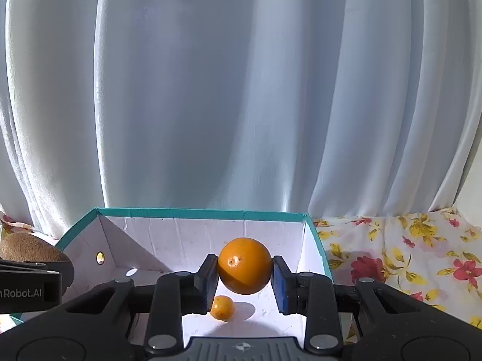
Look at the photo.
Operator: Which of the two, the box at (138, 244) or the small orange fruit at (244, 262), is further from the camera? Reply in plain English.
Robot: From the camera's viewpoint, the farther of the box at (138, 244) and the small orange fruit at (244, 262) is the box.
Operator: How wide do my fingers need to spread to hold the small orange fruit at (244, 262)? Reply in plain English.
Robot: The width of the small orange fruit at (244, 262) is 2.5 cm.
